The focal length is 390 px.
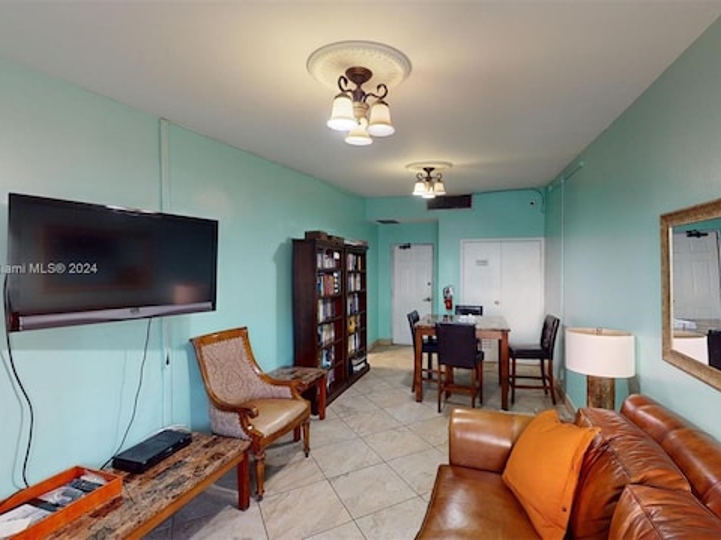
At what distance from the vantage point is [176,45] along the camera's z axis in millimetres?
1833

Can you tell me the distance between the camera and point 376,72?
6.34 ft

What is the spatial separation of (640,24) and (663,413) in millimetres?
1662

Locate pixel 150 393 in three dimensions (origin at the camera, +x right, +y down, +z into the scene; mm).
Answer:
(-1397, 836, 2715)

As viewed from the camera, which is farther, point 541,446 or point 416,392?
point 416,392

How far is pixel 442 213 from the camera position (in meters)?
5.79

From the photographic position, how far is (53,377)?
216 centimetres

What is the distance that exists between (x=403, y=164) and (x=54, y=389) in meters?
3.23

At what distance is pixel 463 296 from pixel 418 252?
1.42 m

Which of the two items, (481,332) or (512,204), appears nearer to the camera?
(481,332)

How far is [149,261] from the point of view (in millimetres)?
2390

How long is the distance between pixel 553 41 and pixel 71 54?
2.26 metres

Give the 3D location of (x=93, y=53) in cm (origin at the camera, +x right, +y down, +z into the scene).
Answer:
(-125, -103, 193)

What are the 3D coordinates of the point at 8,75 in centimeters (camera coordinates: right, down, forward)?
(-171, -95, 202)

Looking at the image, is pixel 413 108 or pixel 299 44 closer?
pixel 299 44

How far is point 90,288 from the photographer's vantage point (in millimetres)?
2119

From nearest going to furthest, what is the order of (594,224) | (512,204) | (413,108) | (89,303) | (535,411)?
(89,303), (413,108), (594,224), (535,411), (512,204)

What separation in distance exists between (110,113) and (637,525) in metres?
3.19

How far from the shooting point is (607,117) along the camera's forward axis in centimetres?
253

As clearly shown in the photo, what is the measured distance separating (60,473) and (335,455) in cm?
171

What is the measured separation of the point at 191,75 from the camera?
2.13 meters

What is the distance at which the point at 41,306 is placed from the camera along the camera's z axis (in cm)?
193

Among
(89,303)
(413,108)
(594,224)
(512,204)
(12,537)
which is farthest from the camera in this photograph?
(512,204)
